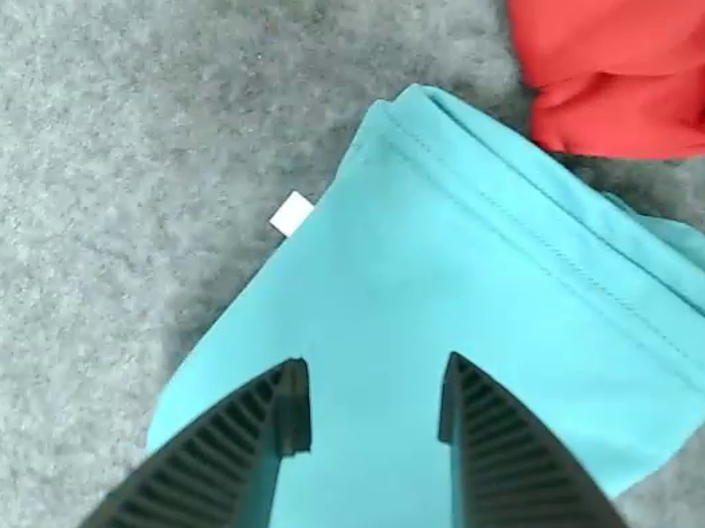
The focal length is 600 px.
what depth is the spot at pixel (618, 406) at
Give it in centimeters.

18.9cm

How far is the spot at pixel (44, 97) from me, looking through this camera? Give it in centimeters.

23.0cm

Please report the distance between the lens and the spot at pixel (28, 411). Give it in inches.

9.6in

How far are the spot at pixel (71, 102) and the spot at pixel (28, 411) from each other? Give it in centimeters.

12.4cm

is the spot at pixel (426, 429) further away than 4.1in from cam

Yes

